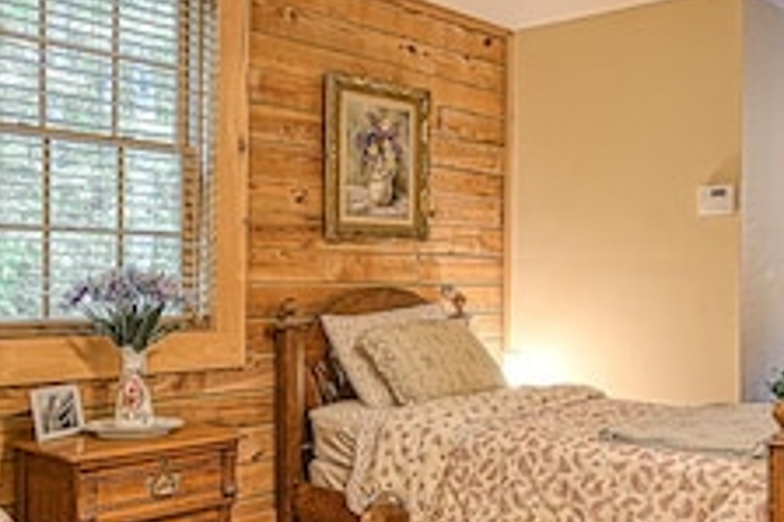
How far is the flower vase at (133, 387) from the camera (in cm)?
332.8
